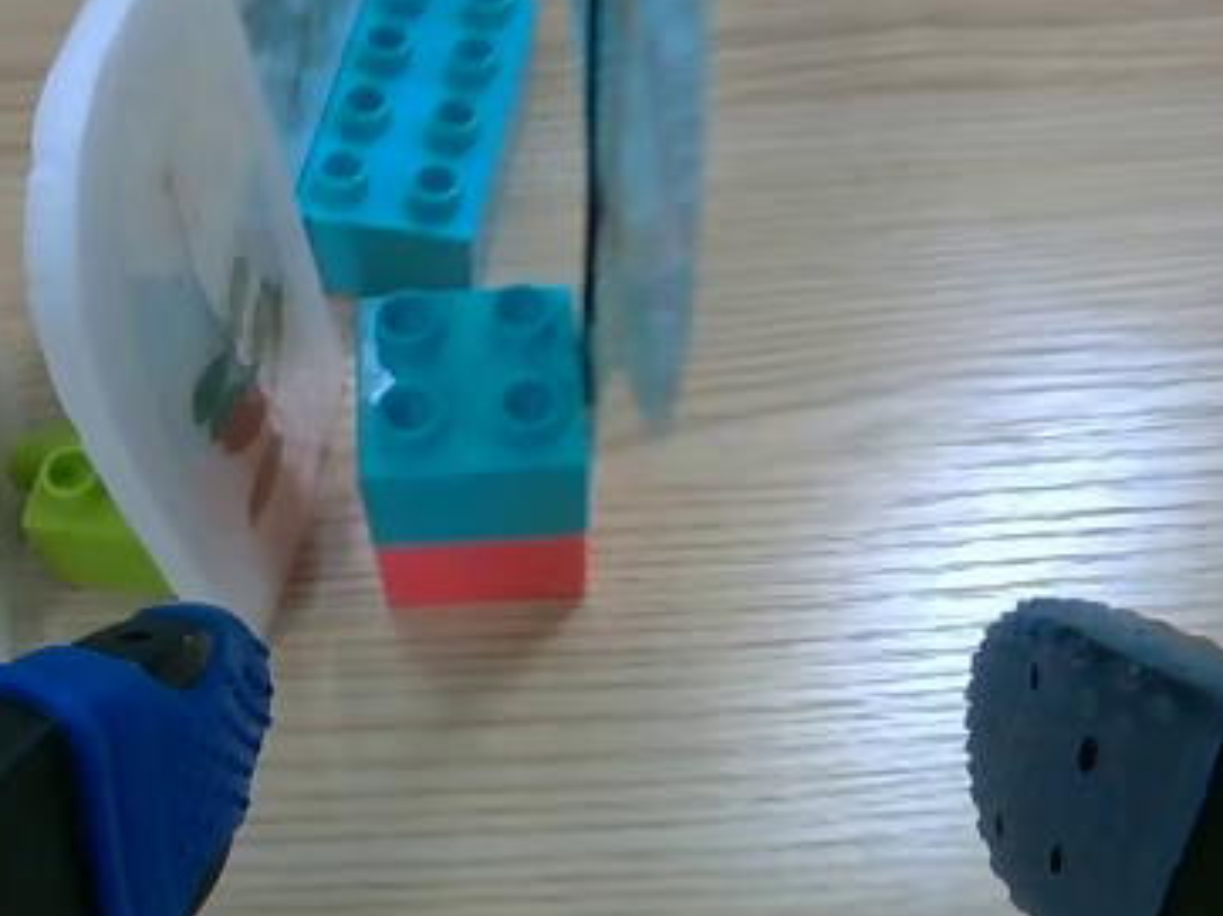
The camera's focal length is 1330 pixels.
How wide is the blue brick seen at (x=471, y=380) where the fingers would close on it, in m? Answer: 0.029
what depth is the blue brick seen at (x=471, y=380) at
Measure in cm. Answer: 17.5
